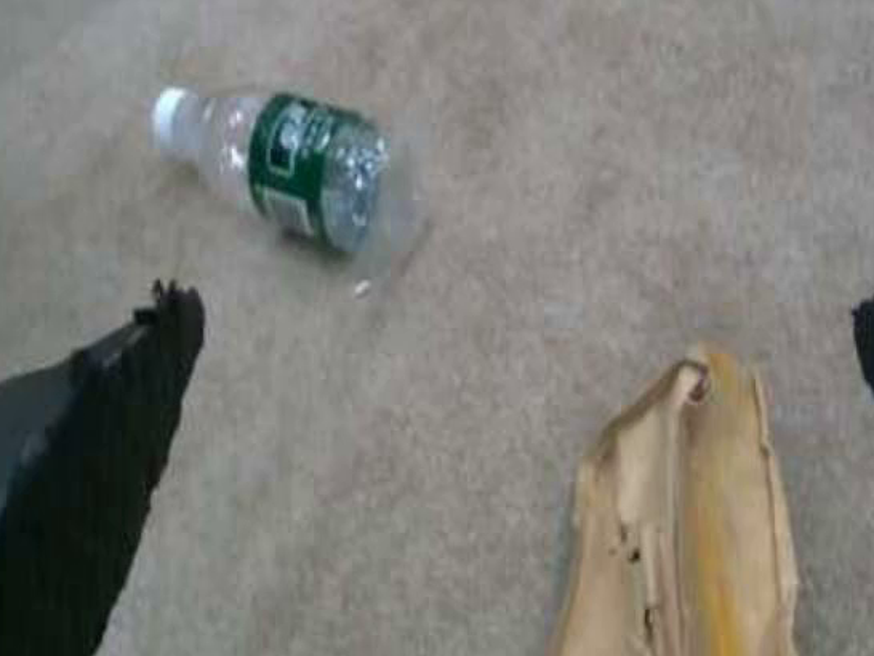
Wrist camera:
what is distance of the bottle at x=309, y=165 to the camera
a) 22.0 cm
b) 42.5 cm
b
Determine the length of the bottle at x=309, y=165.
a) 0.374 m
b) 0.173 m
b
